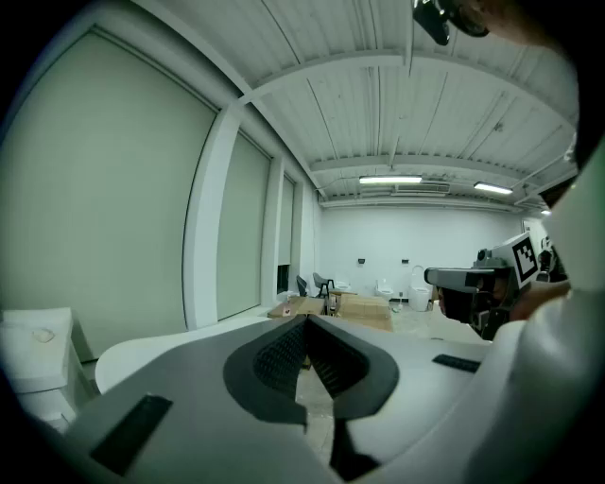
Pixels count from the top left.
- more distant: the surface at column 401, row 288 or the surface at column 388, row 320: the surface at column 401, row 288
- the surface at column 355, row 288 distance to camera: 11.9 ft
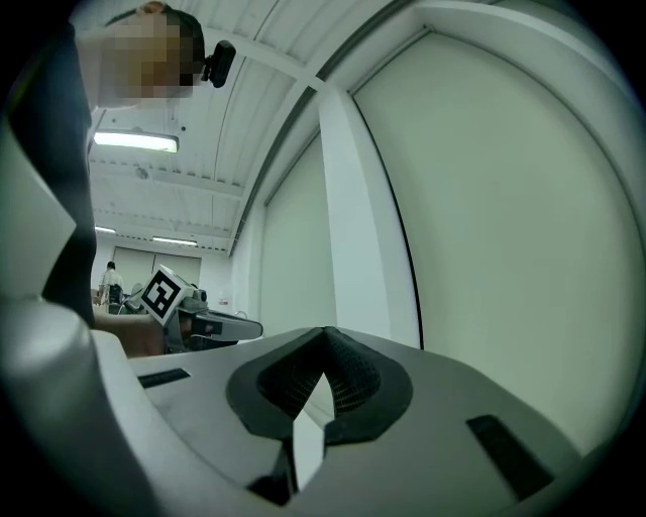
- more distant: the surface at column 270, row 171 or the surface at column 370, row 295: the surface at column 270, row 171
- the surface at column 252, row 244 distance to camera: 6.6 ft
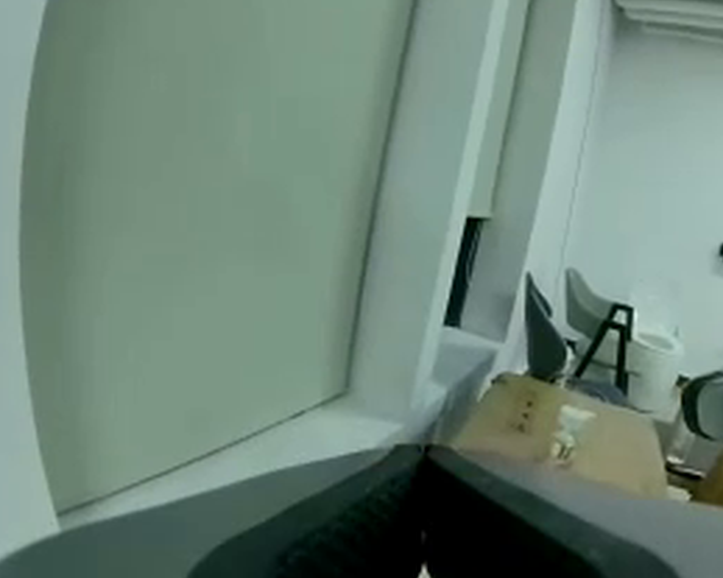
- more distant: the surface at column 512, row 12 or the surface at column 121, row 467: the surface at column 512, row 12
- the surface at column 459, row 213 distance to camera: 3.3 ft
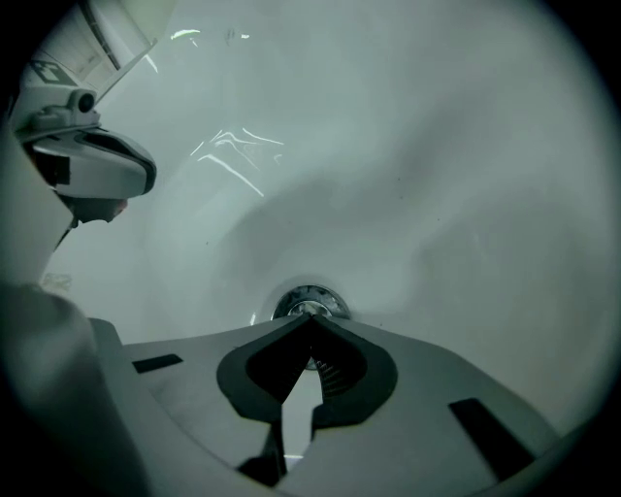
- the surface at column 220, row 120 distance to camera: 0.6 ft
